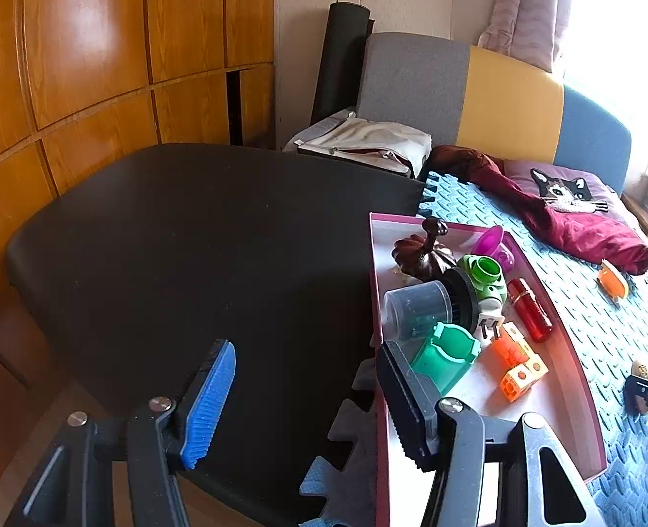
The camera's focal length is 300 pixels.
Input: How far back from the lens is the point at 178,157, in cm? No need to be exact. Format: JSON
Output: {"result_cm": 57}
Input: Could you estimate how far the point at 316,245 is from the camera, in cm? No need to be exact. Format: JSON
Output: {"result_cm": 34}
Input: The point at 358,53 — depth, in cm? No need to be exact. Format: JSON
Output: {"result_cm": 94}
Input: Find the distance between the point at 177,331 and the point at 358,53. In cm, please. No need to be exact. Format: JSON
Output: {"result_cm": 115}
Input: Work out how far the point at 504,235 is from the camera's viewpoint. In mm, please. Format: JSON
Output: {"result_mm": 324}
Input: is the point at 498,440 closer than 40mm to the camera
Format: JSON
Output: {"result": false}
